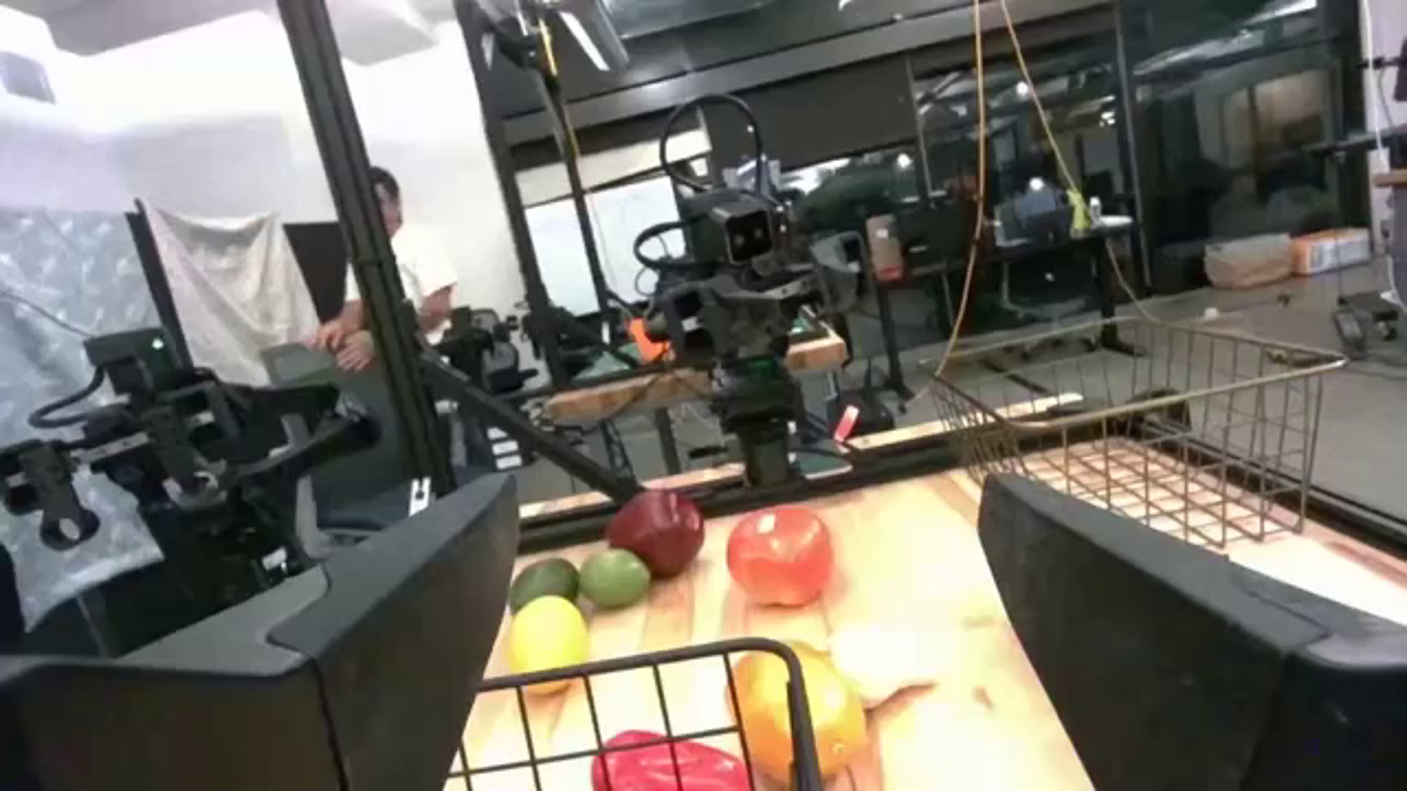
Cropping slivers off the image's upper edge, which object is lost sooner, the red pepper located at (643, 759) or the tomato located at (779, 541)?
the tomato

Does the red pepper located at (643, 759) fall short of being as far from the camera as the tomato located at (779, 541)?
yes

